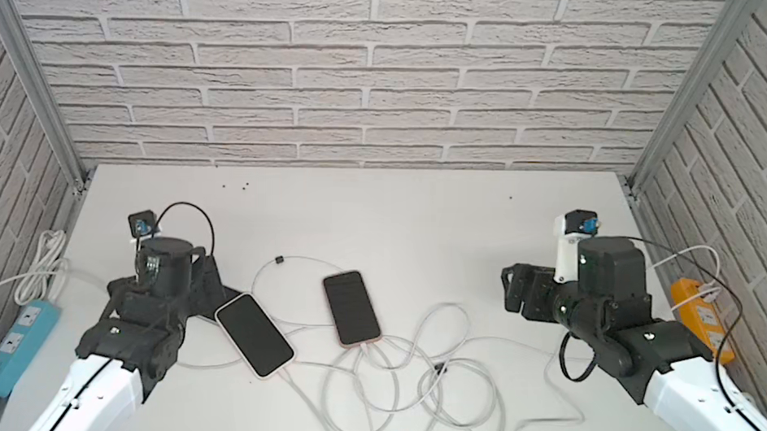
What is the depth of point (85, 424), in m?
0.49
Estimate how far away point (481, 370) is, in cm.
94.6
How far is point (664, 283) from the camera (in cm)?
109.1
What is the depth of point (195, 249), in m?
0.65
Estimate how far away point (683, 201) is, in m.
1.12
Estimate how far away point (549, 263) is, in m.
1.09
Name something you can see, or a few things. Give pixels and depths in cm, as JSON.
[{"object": "phone with salmon pink case", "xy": [355, 320], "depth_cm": 99.1}, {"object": "white cable with lilac tint", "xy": [277, 259], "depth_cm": 109.0}]
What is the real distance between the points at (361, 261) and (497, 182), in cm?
36.9
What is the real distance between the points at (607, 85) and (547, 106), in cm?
11.0
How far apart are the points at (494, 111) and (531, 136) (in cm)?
10.7
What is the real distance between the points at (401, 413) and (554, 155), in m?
0.65
